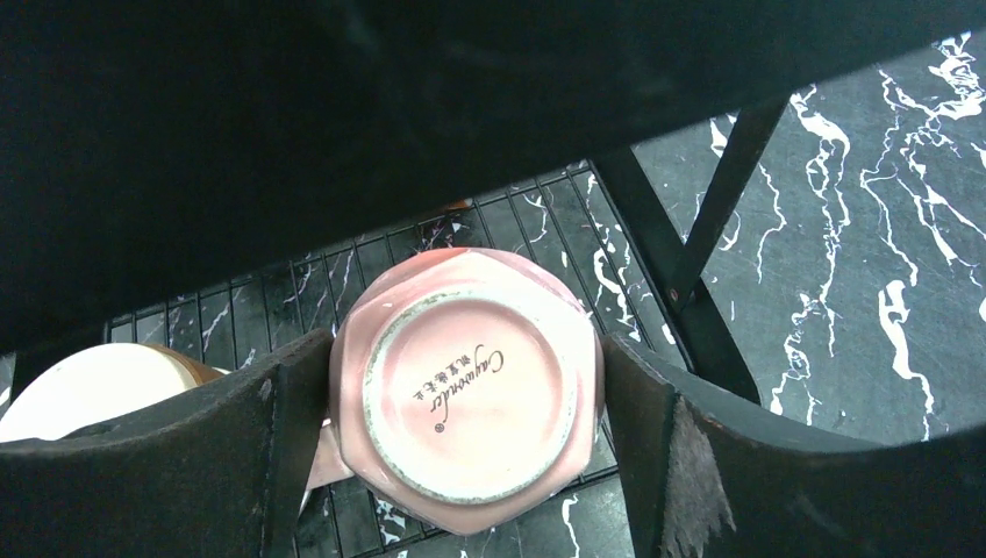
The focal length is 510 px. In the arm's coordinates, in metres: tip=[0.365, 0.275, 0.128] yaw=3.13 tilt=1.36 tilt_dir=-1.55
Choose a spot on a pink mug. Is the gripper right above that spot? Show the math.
Pink mug: at (466, 366)
Going straight down, the gripper lands at: (467, 343)
Gap right in the image: about 0.006 m
Gap up in the image: about -0.018 m
Image right, in the arm's axes = (cos(yaw), sin(yaw)) = (cos(3.13), sin(3.13)) = (-1.000, 0.012)
Image up, in the arm's axes = (-sin(yaw), cos(yaw)) = (-0.012, -1.000)
Move = gap right * image right + gap up * image up = 0.006 * (-1.000, 0.012) + (-0.018) * (-0.012, -1.000) = (-0.006, 0.018) m
New position = tip + move = (0.365, 0.275) + (-0.006, 0.018) = (0.359, 0.293) m
Length of the move = sqrt((-0.006)^2 + 0.018^2) = 0.019 m
Lined up (within 0.02 m)? 0.019 < 0.02, so yes
